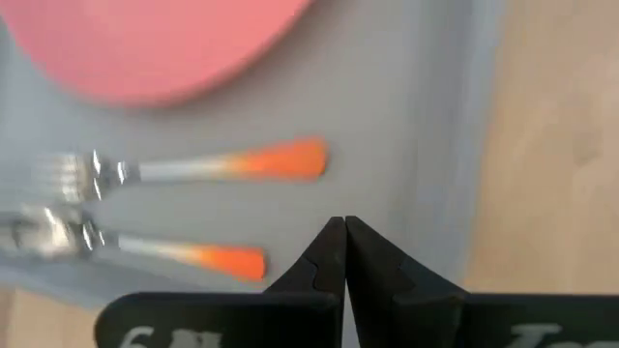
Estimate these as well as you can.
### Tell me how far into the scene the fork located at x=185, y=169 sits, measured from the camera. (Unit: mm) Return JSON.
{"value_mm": 182}

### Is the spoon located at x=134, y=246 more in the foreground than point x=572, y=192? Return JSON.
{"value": false}

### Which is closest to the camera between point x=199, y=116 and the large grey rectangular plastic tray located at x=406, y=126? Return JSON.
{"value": "large grey rectangular plastic tray located at x=406, y=126"}

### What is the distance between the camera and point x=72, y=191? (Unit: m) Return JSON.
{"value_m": 0.202}

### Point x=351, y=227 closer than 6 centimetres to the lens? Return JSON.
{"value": false}

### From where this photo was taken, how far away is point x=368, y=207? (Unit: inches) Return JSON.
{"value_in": 6.1}

